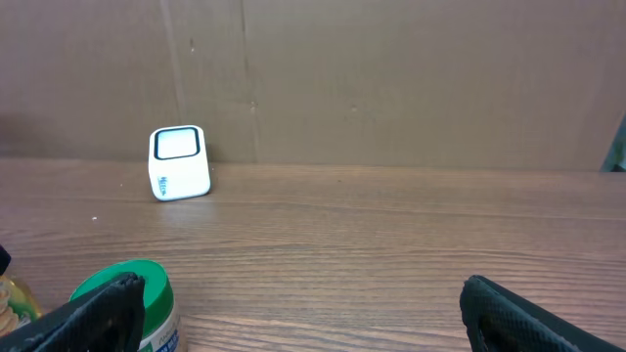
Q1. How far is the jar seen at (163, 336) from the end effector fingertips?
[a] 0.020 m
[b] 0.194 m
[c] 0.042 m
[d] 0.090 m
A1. b

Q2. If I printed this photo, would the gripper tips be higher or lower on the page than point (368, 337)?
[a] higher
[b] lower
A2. a

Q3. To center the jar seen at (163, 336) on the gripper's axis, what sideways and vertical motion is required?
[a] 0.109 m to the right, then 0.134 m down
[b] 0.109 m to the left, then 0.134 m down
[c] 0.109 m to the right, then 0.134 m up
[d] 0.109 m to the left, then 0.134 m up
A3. b

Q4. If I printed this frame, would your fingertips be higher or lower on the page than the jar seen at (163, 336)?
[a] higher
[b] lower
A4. a

